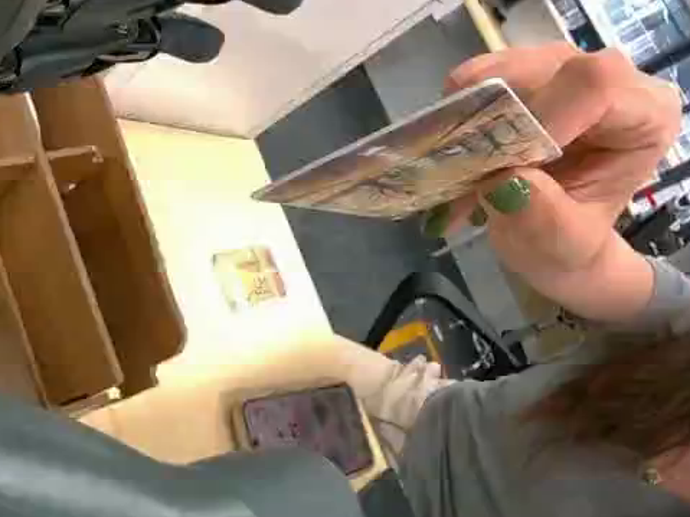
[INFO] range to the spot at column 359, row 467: 0.531 meters
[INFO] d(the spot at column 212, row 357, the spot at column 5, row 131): 0.248 meters
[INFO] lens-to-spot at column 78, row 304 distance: 0.238 meters
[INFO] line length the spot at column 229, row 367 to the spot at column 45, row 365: 0.220 meters
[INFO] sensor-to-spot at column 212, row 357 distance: 0.459 meters
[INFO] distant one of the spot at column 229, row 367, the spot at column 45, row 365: The spot at column 229, row 367
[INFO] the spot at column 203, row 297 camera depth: 0.481 meters
